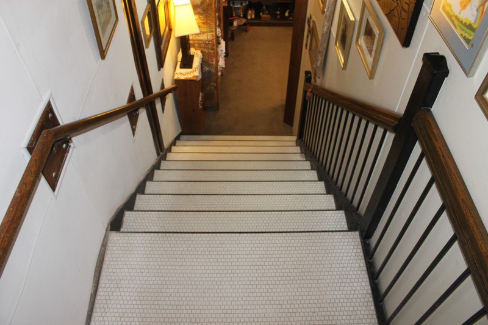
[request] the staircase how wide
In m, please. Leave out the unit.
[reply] 1.01
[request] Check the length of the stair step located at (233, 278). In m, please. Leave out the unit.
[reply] 1.02
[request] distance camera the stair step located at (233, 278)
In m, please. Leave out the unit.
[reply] 1.63
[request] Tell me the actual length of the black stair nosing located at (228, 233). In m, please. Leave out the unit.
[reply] 1.00
